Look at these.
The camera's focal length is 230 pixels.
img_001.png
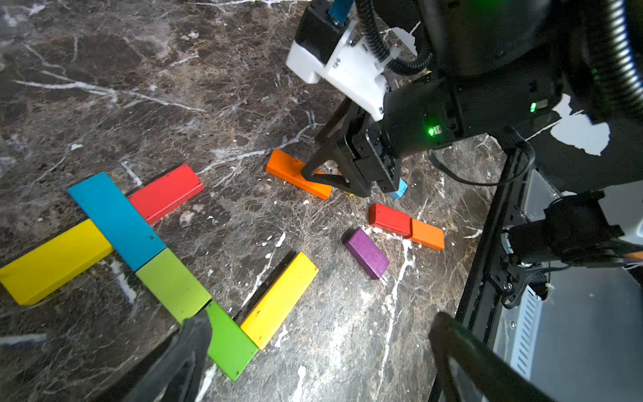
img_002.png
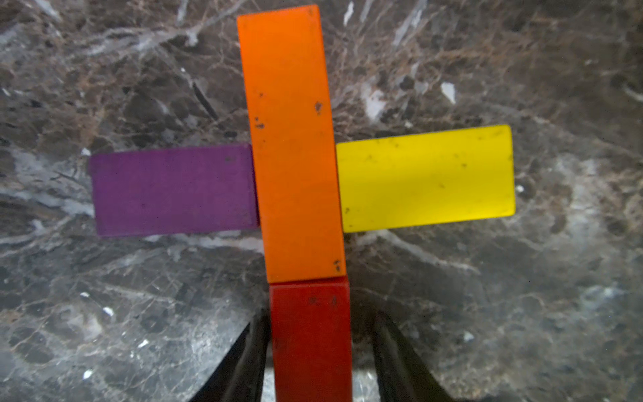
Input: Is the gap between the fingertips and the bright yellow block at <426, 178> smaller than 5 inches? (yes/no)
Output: Yes.
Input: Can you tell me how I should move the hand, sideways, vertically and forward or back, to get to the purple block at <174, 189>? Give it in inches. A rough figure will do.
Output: 2 to the left; 2 up; 0 forward
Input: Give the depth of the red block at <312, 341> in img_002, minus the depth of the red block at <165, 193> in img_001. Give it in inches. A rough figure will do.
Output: -6
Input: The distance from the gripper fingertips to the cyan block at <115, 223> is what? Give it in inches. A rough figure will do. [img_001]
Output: 8
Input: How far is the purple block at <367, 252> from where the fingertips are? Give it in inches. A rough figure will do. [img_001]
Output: 8
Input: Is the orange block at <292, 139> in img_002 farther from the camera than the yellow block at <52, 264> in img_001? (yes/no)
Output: No.
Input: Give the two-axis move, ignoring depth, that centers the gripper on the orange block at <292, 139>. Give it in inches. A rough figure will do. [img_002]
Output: 0 to the left; 3 up
